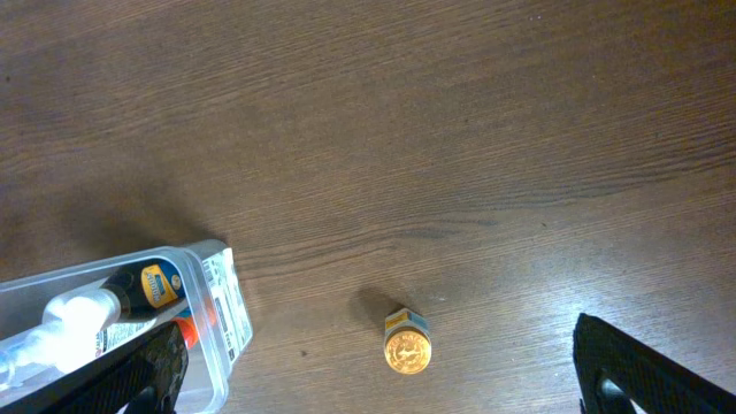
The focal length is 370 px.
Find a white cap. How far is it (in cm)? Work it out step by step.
Pixel: (90, 314)
Edge pixels: (82, 292), (100, 329)
Span in the image = √((100 − 82)² + (329 − 292)²) = 41 px
Actual span ≈ 2.9 cm
Depth = focal length × actual span ÷ span in the image = 370 × 2.9 ÷ 41 = 26.2 cm
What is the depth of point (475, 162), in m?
0.346
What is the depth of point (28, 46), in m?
0.362
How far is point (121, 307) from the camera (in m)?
0.277
